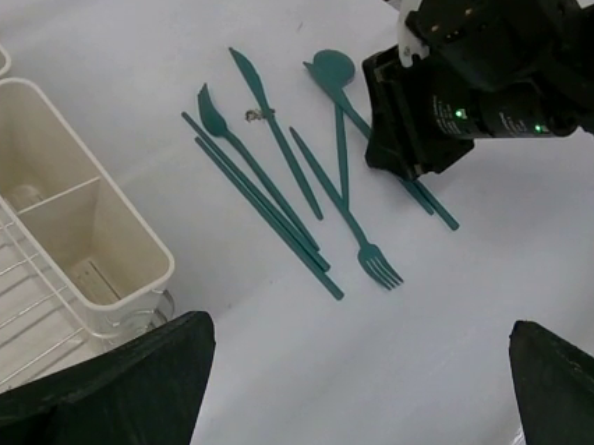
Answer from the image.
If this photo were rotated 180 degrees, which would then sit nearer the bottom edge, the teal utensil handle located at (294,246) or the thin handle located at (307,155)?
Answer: the thin handle
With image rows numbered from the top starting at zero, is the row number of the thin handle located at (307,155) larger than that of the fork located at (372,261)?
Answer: no
